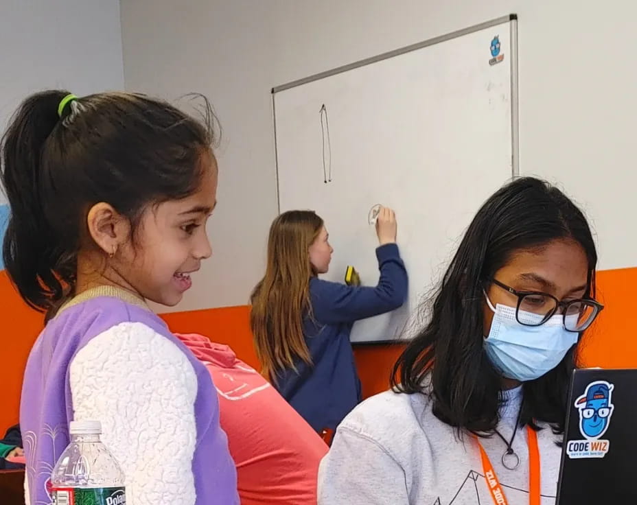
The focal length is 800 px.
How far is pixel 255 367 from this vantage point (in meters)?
3.50

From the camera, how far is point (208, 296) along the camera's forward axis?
12.5 feet

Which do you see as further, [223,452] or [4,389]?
[4,389]

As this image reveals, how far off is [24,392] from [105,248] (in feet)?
0.78

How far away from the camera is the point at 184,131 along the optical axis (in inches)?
39.9

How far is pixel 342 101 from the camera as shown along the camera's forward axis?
10.2ft

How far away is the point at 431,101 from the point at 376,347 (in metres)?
0.92

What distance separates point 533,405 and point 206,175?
64cm

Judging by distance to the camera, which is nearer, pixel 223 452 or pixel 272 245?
pixel 223 452

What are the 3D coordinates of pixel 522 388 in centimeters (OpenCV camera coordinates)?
(33, 22, 129)

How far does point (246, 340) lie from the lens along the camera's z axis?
140 inches

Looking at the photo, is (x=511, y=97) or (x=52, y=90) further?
(x=511, y=97)

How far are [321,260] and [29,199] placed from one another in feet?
6.59

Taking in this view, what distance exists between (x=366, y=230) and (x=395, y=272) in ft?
0.87

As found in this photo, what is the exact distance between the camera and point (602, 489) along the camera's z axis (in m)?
0.79

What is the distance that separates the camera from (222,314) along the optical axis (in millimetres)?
3734

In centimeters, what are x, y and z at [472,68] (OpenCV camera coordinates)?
(51, -61, 264)

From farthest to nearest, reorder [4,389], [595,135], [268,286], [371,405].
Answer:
[4,389], [268,286], [595,135], [371,405]

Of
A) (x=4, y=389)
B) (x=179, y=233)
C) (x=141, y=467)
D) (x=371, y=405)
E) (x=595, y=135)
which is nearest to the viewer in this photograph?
(x=141, y=467)

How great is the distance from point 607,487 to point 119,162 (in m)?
0.65

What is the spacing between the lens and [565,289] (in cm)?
122

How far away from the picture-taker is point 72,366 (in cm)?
88

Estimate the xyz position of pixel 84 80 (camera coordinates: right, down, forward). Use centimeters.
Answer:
(-123, -91, 421)
